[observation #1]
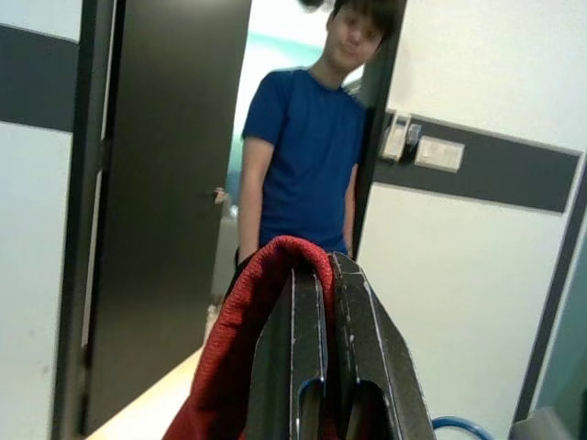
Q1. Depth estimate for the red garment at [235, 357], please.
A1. 9.8 cm.

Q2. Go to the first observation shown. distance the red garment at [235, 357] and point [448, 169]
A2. 121.7 cm.

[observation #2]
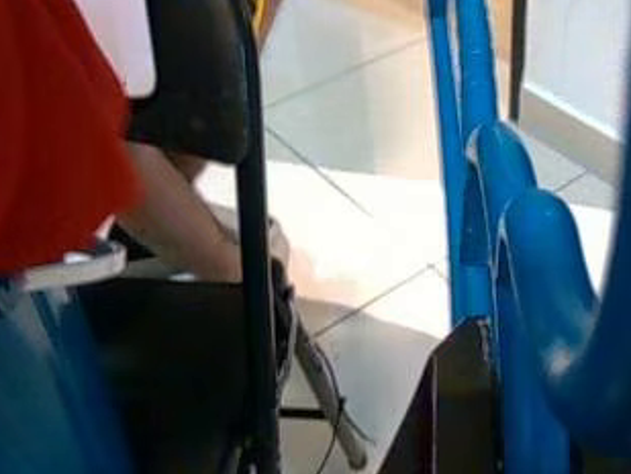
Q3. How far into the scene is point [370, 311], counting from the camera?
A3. 117.5 cm.

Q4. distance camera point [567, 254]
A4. 6.8 cm.

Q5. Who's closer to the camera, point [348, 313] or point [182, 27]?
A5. Point [182, 27].

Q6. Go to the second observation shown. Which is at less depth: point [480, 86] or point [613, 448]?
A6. Point [613, 448].

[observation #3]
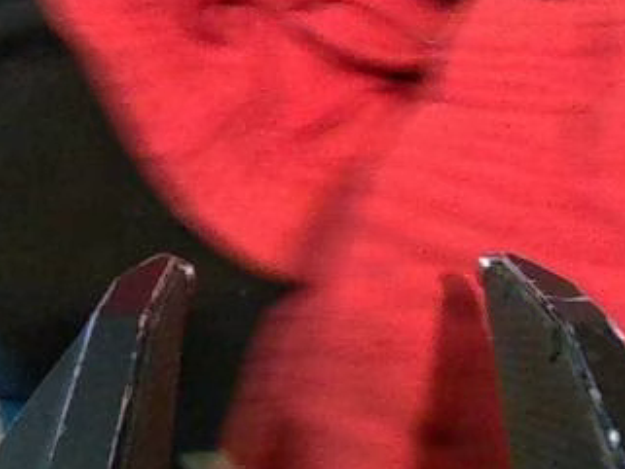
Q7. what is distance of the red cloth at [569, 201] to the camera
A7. 12.9 cm.

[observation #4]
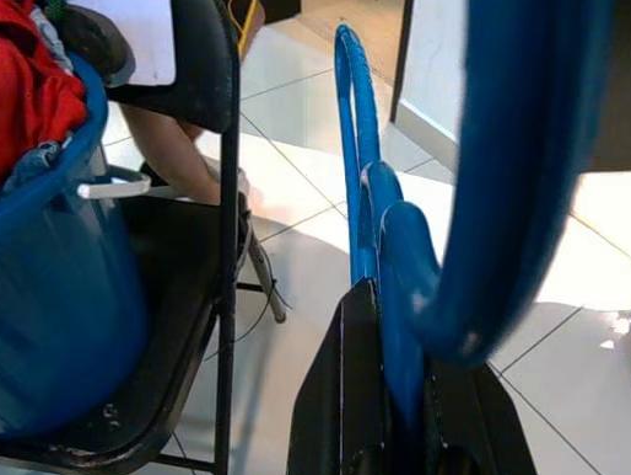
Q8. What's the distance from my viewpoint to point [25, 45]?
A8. 40.5 cm.

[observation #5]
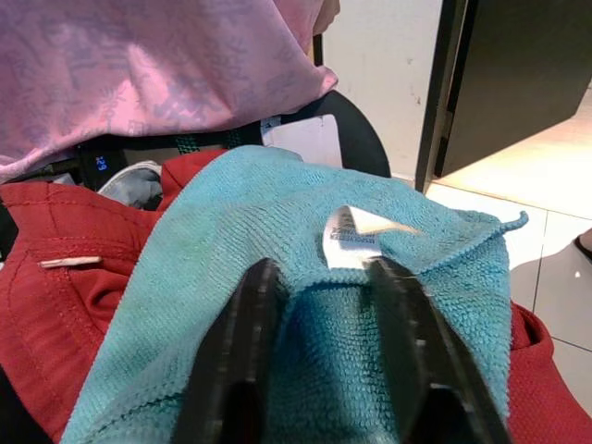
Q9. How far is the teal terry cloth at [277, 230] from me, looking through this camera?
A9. 12.9 cm.

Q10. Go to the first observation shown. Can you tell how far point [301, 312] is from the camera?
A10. 7.4 cm.

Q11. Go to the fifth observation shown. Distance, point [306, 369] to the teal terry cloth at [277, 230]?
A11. 4.9 cm.

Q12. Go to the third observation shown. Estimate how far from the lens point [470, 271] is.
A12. 12.2 cm.

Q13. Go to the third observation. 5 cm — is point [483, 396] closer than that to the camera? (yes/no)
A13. No.

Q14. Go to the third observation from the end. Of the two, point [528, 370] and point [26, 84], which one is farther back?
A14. Point [26, 84].

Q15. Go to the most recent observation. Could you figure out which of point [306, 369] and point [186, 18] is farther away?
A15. Point [186, 18].

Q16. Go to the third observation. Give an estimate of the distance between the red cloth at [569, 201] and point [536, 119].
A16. 2.7 cm.

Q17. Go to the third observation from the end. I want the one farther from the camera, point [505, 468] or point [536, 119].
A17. Point [536, 119].

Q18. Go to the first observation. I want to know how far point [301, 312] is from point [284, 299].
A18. 0.6 cm.

